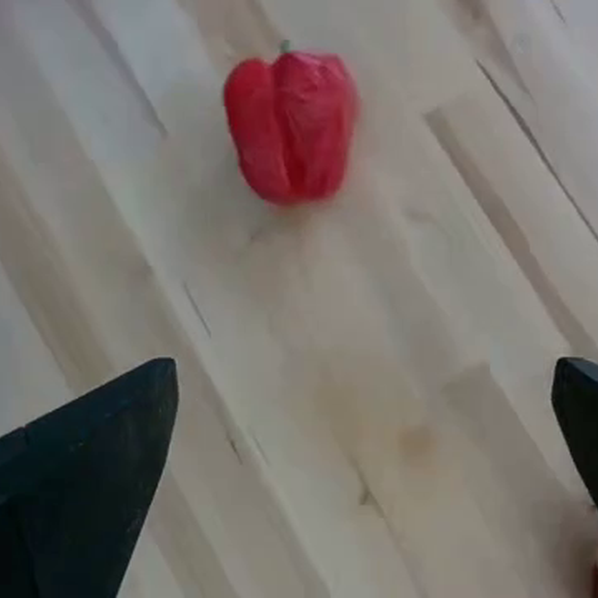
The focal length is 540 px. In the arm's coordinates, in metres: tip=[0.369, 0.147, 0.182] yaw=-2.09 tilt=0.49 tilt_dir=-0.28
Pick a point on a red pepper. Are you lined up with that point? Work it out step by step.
Red pepper: pixel (288, 97)
Going straight down, the gripper lands at: (390, 374)
Offset right in the image ≈ -0.045 m
Offset up in the image ≈ 0.130 m
Image right, in the arm's axes = (cos(yaw), sin(yaw)) = (cos(-2.09), sin(-2.09)) = (-0.496, -0.868)
Image up, in the arm's axes = (-sin(yaw), cos(yaw)) = (0.868, -0.496)
Move = offset right × image right + offset up × image up = -0.045 × (-0.496, -0.868) + 0.130 × (0.868, -0.496) = (0.135, -0.025) m
Goal = tip + move = (0.369, 0.147) + (0.135, -0.025) = (0.504, 0.122) m
Length of the move = √(0.135² + (-0.025)²) = 0.137 m
Lined up (within 0.02 m)? 0.137 ≥ 0.02, so no
